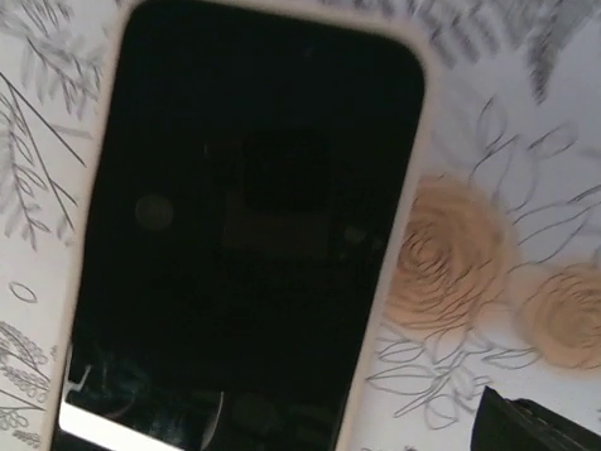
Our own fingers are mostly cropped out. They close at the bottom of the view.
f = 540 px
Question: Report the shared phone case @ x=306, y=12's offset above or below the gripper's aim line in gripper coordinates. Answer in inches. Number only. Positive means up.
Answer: +2.6

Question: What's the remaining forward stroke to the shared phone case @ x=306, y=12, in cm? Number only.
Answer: 6.9

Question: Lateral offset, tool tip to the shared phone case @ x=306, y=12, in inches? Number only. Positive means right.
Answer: +0.6

